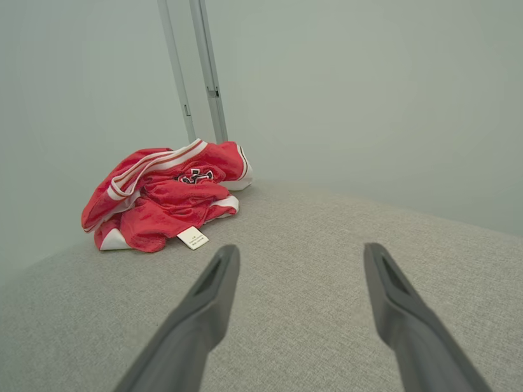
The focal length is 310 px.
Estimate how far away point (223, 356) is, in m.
0.254
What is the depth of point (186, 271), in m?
0.361
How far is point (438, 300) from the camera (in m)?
0.278
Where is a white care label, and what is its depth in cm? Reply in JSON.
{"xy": [195, 239], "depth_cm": 41.0}
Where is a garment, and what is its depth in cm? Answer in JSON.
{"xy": [164, 193], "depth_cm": 42.0}
